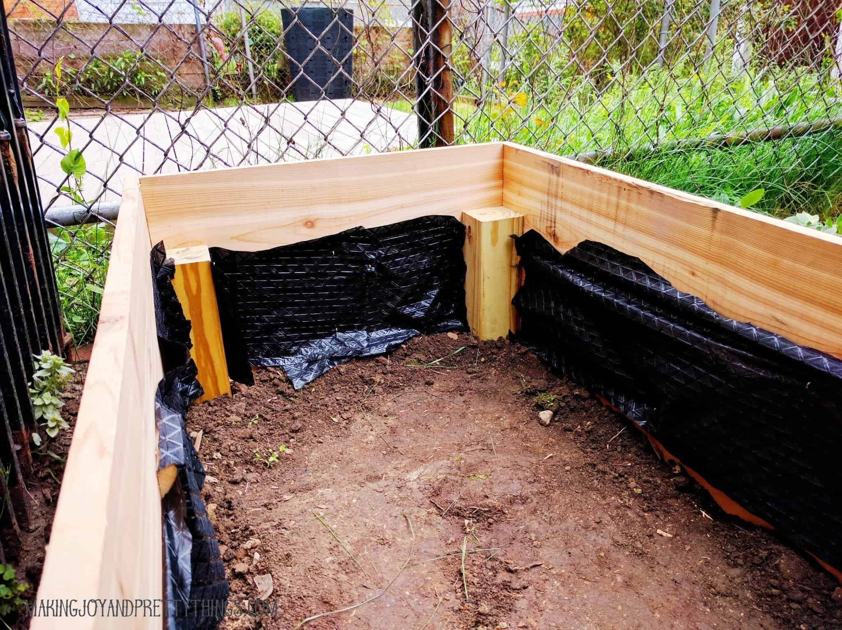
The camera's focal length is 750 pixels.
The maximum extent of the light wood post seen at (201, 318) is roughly 0.3 m.
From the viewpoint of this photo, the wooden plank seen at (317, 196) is 1.6 m away.
